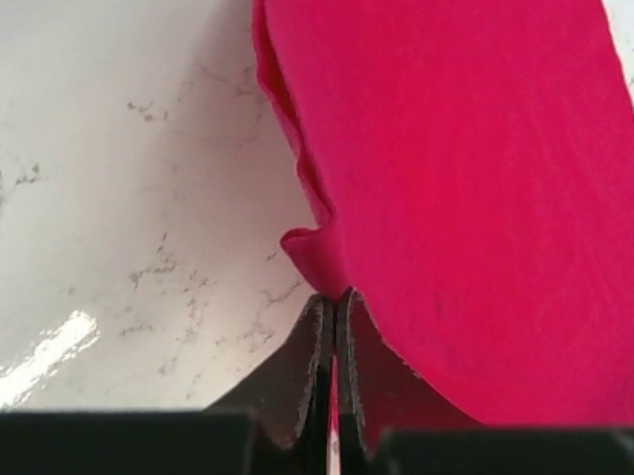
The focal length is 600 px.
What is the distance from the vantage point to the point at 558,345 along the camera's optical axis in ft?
1.712

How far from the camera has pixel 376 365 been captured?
0.095 metres

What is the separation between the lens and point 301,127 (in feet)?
1.097

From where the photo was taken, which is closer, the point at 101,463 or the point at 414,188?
the point at 101,463

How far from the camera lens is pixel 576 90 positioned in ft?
1.524

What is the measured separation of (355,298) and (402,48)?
0.267m

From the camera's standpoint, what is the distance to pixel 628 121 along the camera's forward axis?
512 mm

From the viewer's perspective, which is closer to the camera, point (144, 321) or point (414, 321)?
point (144, 321)

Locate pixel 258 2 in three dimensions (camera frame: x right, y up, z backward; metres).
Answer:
(-0.030, 0.122, -0.308)

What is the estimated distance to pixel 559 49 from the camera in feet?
1.459

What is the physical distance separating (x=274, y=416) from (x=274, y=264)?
0.902 feet

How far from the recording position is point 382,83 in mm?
361

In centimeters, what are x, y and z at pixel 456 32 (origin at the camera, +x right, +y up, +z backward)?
(9.1, 13.4, -38.6)

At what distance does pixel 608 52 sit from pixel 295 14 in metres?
0.298

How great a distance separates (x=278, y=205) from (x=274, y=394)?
262mm

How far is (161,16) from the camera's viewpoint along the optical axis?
0.285 metres

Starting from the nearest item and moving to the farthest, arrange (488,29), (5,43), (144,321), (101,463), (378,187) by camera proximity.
(101,463) → (5,43) → (144,321) → (378,187) → (488,29)

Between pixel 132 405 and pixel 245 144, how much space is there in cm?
15.1

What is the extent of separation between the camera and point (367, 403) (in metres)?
0.080

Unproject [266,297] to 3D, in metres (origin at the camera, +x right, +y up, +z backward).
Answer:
(-0.029, -0.035, -0.351)

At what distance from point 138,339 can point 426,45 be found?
0.806 ft

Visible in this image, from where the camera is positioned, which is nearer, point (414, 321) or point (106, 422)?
point (106, 422)

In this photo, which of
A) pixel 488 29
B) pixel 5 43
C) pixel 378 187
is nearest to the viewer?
pixel 5 43
